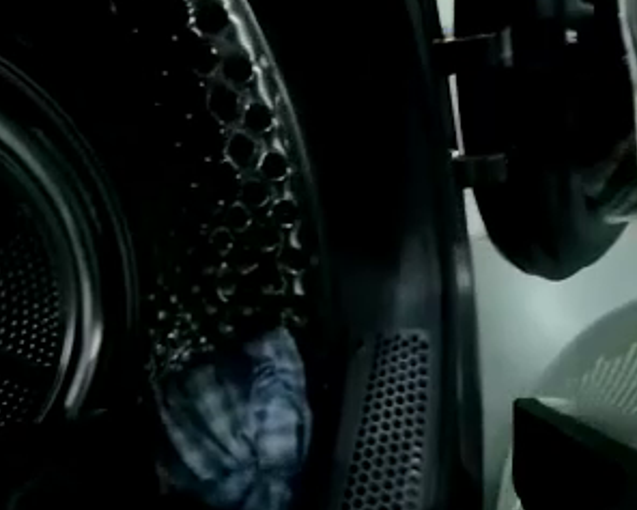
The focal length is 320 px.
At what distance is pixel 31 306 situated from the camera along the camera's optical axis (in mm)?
341

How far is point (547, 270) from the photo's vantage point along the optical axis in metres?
0.249

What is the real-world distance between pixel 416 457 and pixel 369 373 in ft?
0.186

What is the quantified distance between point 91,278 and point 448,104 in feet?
1.521

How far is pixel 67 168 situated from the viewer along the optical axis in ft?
1.183

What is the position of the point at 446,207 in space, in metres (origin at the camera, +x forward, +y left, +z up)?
(0.179, -0.074, 0.027)

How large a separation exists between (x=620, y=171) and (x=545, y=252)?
8.5 cm

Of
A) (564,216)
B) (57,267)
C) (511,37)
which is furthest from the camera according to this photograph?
(57,267)

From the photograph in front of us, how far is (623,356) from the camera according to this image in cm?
23.1

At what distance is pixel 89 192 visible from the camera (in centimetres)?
38.6

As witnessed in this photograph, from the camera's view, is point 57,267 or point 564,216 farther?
point 57,267

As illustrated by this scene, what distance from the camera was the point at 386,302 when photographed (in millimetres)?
203

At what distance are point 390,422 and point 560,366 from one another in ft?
0.464

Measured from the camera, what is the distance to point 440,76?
147mm

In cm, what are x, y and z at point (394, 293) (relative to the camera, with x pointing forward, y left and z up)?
(19.9, -4.7, -2.4)

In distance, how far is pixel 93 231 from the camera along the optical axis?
39.7 cm

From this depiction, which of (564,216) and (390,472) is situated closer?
(390,472)

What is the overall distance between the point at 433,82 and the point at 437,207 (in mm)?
67

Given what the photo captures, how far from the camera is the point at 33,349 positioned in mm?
338

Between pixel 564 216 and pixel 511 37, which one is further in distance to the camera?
pixel 564 216

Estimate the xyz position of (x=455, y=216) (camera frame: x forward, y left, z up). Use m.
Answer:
(0.187, -0.082, 0.023)

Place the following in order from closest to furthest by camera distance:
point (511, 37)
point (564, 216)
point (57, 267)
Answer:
point (511, 37)
point (564, 216)
point (57, 267)

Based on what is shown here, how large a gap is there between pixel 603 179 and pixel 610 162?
0.016 m
